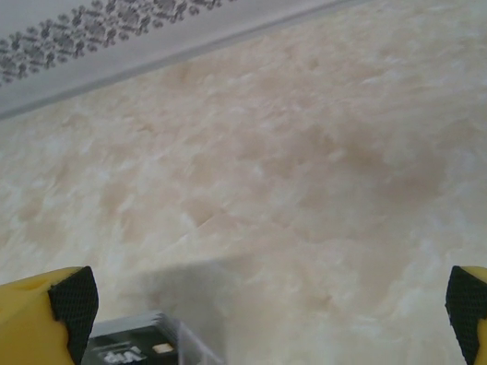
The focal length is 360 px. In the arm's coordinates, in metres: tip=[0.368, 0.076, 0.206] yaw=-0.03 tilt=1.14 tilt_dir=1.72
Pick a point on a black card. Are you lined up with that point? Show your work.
Black card: at (133, 351)
Going straight down, the gripper lands: below the picture
Gap right in the picture ≈ -0.153 m
Gap up in the picture ≈ 0.010 m
Picture right, in the arm's axes = (cos(yaw), sin(yaw)) = (cos(-0.03), sin(-0.03)) = (1.000, -0.030)
Picture up, in the arm's axes = (-sin(yaw), cos(yaw)) = (0.030, 1.000)
Move = gap right × picture right + gap up × picture up = -0.153 × (1.000, -0.030) + 0.010 × (0.030, 1.000) = (-0.153, 0.015) m
New position = tip + move = (0.368, 0.076) + (-0.153, 0.015) = (0.215, 0.091) m
Distance to move = √((-0.153)² + 0.015²) = 0.154 m
Lined up (within 0.02 m)? 0.154 ≥ 0.02, so no
